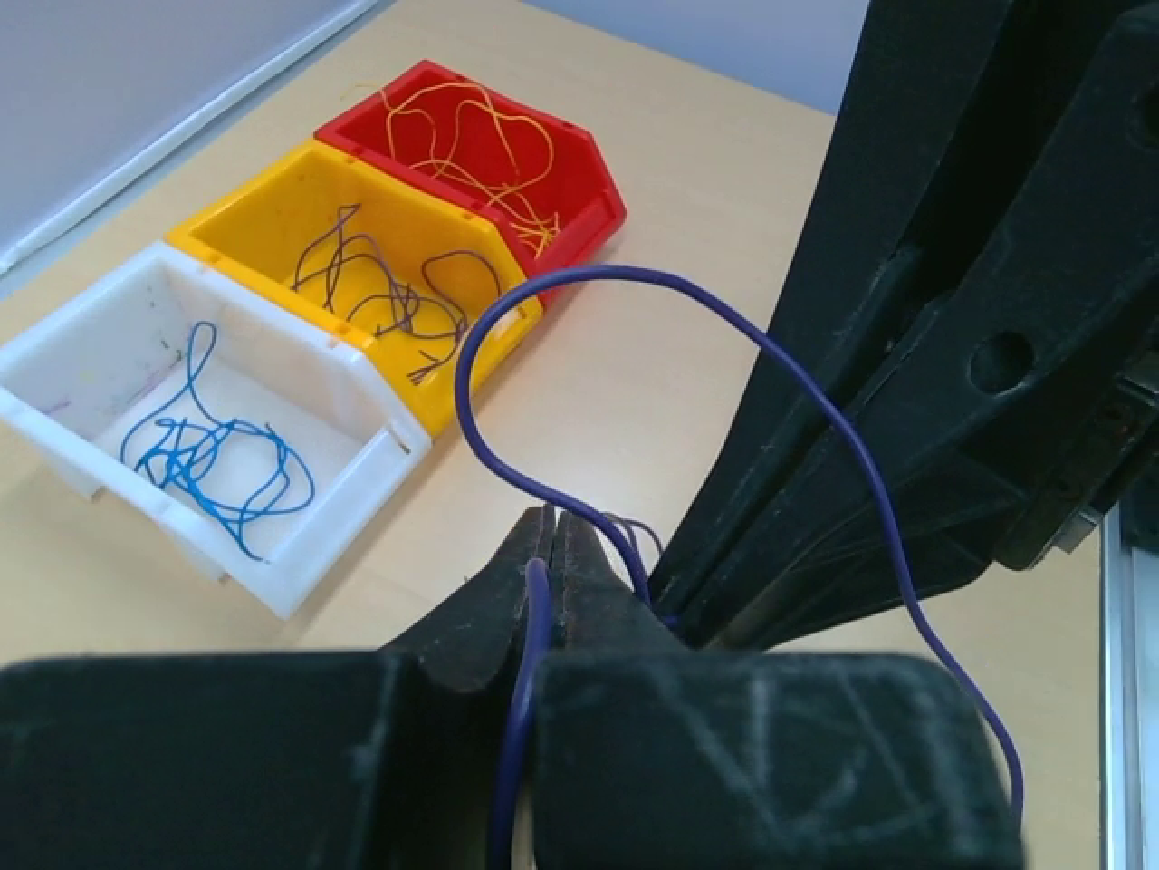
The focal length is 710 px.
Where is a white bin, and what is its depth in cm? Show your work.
Position in the image: (98, 363)
Endpoints: (53, 314), (369, 520)
Size in pixels = sqrt((369 - 53)^2 + (520 - 314)^2) = 377 px
True size: about 18.6 cm
Depth = focal length * true size / size in pixels = 710 * 18.6 / 377 = 35.0 cm
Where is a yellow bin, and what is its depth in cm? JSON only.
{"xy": [256, 236], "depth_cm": 42.8}
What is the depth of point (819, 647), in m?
0.39
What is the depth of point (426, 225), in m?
0.44
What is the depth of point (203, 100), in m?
0.57
